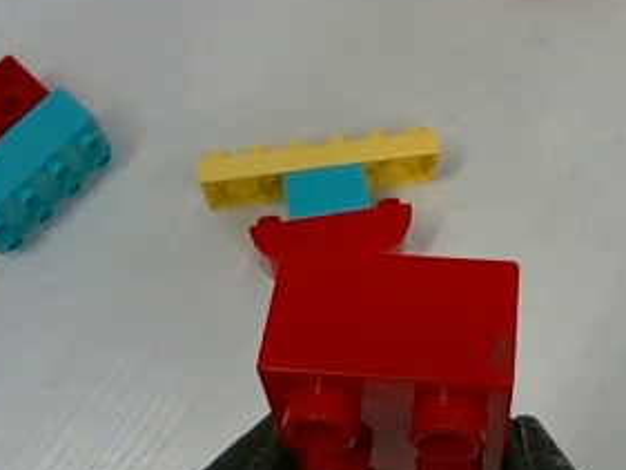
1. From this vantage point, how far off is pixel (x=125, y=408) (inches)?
13.7 in
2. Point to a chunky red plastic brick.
(x=390, y=348)
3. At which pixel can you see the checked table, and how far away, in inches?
No checked table in view, so I can't say.
